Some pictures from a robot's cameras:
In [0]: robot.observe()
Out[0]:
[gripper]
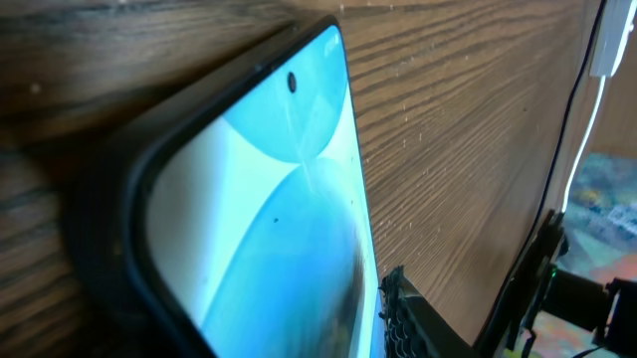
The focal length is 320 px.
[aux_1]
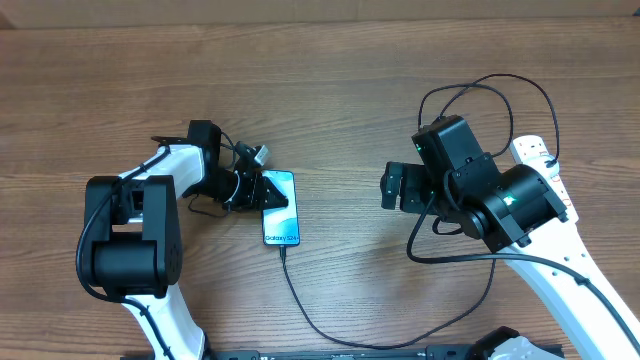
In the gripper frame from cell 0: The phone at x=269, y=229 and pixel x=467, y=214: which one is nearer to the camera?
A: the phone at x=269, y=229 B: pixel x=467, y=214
A
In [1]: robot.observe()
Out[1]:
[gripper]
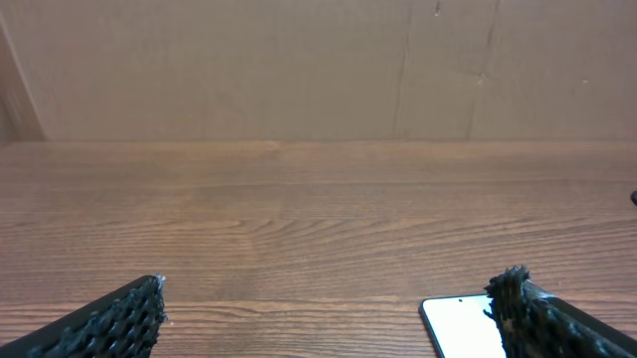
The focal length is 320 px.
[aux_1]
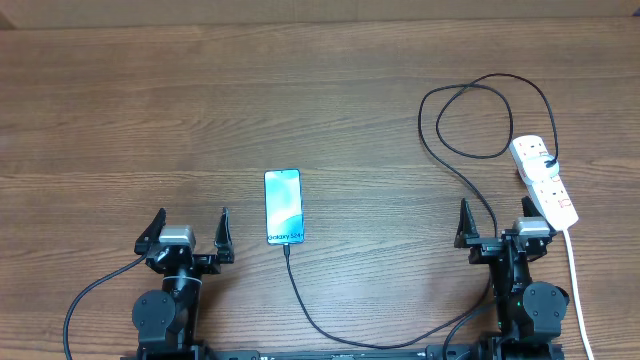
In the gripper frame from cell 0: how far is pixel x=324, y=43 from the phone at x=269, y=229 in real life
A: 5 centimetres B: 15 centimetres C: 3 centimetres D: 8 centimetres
A
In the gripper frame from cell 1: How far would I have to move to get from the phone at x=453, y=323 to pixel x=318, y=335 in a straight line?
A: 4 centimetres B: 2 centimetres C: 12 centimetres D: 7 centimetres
C
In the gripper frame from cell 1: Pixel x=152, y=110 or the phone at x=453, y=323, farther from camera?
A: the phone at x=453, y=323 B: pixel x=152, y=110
B
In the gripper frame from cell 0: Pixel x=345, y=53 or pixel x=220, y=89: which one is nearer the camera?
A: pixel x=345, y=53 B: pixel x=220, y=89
B
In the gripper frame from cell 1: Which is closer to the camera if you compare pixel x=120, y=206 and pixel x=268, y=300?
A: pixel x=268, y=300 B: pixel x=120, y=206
A
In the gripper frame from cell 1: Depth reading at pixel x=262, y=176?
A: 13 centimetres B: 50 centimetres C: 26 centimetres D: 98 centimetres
B
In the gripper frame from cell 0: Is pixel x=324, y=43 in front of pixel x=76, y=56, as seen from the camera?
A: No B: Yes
A
